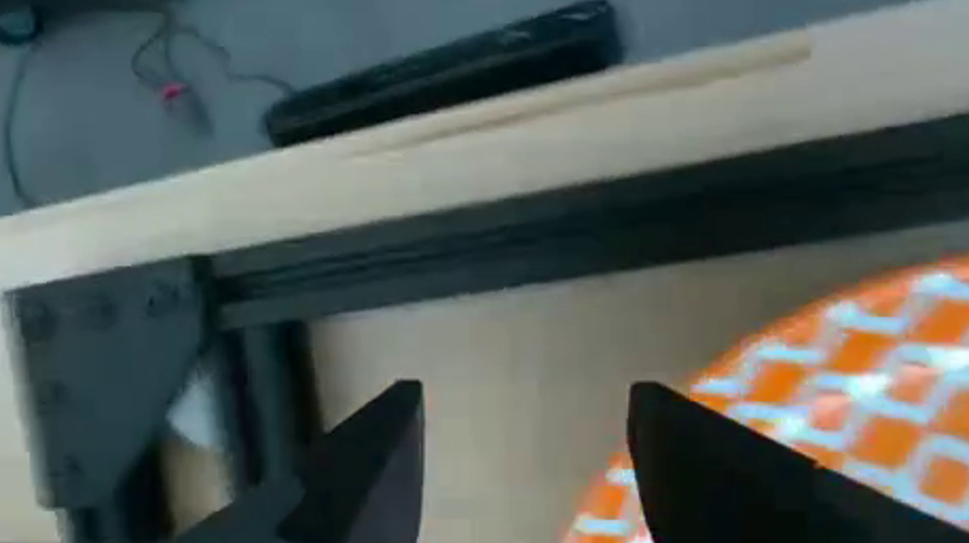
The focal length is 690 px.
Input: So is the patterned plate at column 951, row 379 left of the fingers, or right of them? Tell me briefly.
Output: I'd say right.
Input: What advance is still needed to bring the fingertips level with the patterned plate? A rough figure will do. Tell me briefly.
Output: Something like 2 cm.
